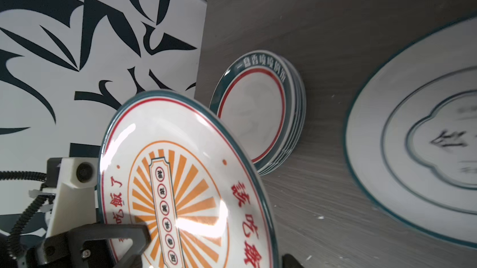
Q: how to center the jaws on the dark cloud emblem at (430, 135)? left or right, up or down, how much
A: 20.8 cm to the right and 2.1 cm up
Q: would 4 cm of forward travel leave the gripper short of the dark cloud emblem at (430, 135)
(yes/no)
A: yes
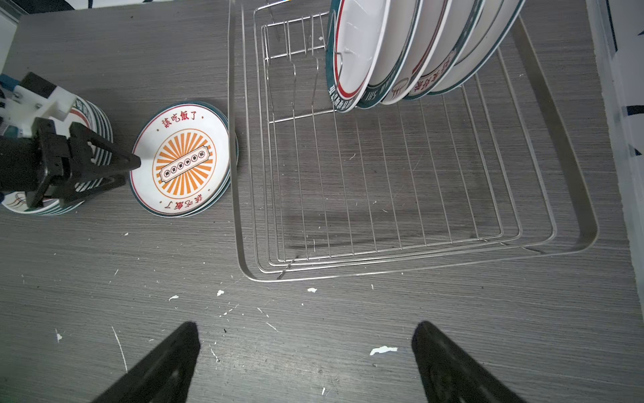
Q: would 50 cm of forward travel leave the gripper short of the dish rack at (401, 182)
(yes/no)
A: no
